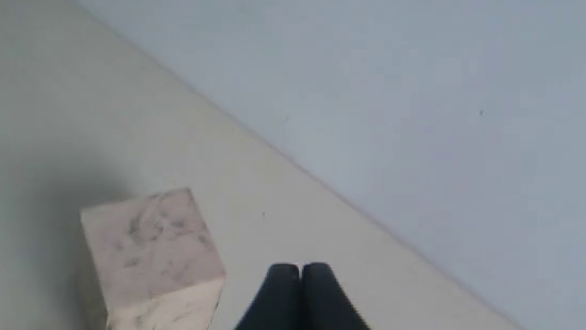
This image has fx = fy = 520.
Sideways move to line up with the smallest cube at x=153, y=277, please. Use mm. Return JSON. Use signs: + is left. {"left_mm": 89}
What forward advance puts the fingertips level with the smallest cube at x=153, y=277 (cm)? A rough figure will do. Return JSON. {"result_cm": 19}
